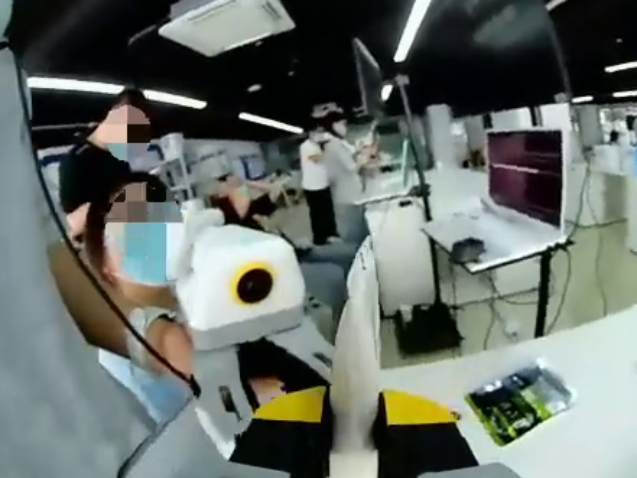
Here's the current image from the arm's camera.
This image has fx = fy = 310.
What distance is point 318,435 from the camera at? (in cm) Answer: About 7.4 cm from the camera.
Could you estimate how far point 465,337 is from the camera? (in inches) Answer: Looks like 61.8 in.
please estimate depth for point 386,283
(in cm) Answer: Point 386,283 sits about 183.8 cm away.
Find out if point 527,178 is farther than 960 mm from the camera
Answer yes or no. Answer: no
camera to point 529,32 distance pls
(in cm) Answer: Looks like 34.2 cm.
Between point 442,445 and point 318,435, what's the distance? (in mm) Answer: About 36 mm, straight-line.
